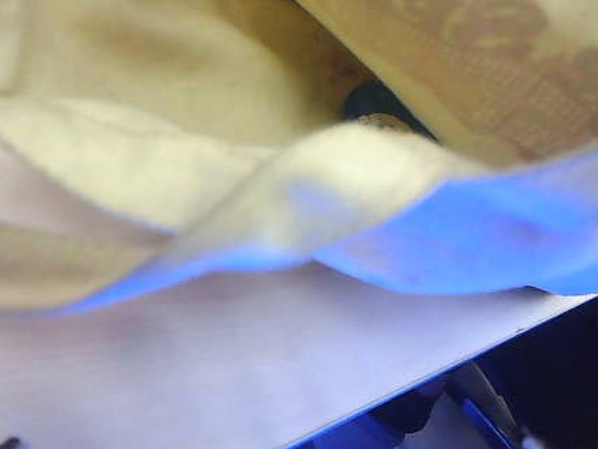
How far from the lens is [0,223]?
0.788ft

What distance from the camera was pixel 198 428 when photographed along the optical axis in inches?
9.75

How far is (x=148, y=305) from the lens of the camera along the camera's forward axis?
26.5 cm

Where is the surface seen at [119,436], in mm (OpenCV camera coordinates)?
(-61, 73, 229)

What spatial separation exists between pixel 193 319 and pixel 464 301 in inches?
7.44

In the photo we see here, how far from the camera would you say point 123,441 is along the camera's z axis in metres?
0.229

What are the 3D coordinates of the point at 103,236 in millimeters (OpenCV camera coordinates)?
(-79, 5, 266)

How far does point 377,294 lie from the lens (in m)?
0.350

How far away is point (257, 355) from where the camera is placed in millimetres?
282

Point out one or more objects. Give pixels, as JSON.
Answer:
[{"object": "glasses case", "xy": [377, 106]}]

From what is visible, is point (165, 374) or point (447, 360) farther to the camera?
point (447, 360)

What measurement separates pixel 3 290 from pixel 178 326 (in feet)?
0.220

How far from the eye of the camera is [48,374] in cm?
22.7

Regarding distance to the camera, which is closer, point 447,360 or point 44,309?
point 44,309

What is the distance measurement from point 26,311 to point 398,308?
195 mm

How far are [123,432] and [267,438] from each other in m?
0.059

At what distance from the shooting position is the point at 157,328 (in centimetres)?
26.1
